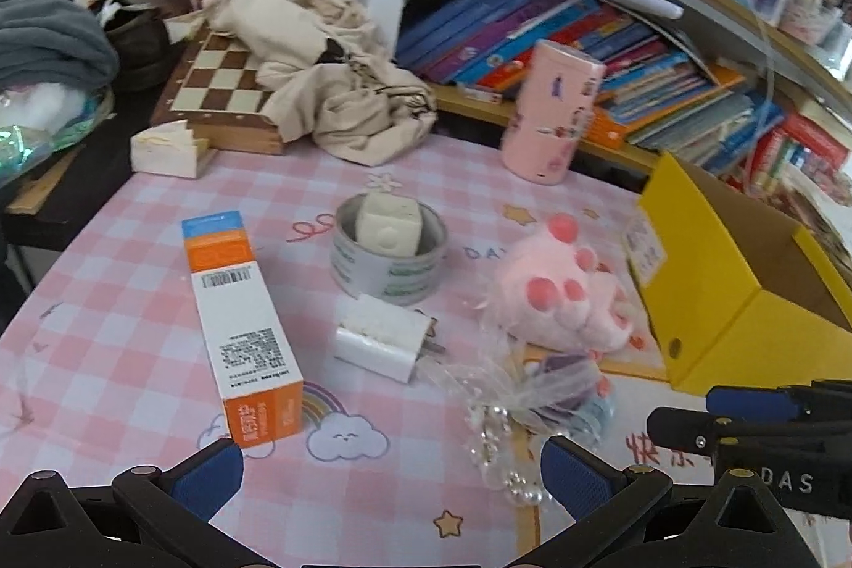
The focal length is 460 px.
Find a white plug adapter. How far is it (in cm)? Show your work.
Position in the image: (383, 339)
Endpoints: (336, 320), (420, 351)
Size in the image = √((420 − 336)² + (351 − 320)²) = 90 px
True size ≈ 5.4 cm
Depth = focal length × true size ÷ size in the image = 460 × 5.4 ÷ 90 = 27.6 cm
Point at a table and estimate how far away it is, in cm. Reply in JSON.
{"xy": [102, 349], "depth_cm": 26.2}
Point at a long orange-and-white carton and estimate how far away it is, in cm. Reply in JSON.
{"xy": [241, 330], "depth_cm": 22.8}
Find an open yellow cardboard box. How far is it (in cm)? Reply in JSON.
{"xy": [744, 299], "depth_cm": 25.6}
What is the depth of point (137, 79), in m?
0.406
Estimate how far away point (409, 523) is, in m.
0.230
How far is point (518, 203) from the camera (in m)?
0.470
